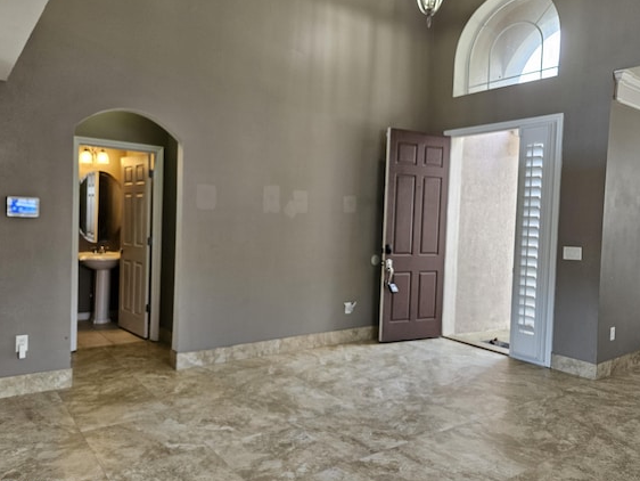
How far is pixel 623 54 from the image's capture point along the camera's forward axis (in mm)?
4362

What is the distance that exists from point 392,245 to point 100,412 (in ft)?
11.0

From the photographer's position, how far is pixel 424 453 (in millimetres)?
2945

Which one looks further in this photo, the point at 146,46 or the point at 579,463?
the point at 146,46

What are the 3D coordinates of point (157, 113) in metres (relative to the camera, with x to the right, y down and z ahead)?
(-1.38, -1.08, 4.11)

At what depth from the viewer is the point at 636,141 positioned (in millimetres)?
4803

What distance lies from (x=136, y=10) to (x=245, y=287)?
102 inches

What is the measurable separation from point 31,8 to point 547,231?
4.56 m

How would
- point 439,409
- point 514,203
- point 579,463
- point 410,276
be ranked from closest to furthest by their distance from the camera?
point 579,463 < point 439,409 < point 410,276 < point 514,203

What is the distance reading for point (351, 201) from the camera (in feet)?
18.0

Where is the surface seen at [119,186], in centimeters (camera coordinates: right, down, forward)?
(-262, -71, 630)

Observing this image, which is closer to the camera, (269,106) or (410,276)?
(269,106)

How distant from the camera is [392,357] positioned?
5.00 meters

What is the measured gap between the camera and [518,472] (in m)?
2.77

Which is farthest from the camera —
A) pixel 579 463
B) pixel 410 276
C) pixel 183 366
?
pixel 410 276

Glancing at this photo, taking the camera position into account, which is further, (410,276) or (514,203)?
(514,203)

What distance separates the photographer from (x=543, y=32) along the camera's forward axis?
5.18 meters

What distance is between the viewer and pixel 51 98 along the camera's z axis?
11.9ft

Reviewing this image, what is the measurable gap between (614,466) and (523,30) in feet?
14.5

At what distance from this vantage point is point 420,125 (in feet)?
19.9

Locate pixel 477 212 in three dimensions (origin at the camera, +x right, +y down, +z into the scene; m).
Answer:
(2.02, -0.36, 6.32)

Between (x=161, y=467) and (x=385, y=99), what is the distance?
451 centimetres

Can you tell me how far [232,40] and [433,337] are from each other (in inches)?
156
